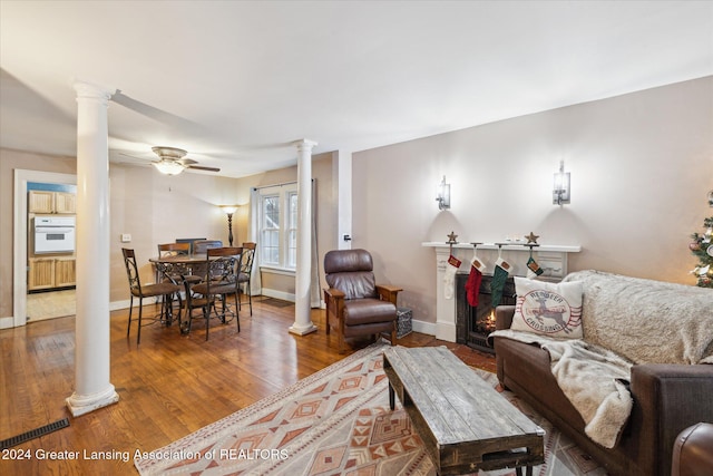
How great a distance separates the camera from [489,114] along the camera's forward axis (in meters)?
3.07

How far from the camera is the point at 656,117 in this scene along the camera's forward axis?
2486 mm

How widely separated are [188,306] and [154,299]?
6.86 ft

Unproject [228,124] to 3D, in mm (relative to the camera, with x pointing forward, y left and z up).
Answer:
(3244, 1392, 1240)

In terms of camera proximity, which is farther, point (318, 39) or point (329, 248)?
point (329, 248)

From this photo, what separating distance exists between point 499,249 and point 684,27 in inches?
78.2

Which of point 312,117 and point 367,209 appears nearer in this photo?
point 312,117

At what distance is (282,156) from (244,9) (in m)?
3.19

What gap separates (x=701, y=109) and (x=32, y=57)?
486 centimetres

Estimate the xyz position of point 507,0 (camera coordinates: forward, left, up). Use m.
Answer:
(1.53, -0.78, 1.22)

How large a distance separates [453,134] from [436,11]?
2092mm

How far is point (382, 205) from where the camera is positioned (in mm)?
4188

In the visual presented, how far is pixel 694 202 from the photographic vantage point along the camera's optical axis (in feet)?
7.69

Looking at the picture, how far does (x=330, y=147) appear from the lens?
4.23 meters

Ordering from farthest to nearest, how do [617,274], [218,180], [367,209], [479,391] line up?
[218,180]
[367,209]
[617,274]
[479,391]

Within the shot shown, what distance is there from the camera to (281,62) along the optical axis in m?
2.07

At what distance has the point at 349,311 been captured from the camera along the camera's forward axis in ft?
10.2

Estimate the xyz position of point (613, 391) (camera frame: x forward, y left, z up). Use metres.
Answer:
(1.49, -1.29, -0.77)

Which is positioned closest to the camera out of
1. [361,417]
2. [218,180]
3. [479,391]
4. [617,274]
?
[479,391]

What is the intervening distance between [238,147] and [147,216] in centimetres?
248

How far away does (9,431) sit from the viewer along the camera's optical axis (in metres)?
1.94

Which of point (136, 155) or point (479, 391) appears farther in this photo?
point (136, 155)

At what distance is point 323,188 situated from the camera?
481 cm
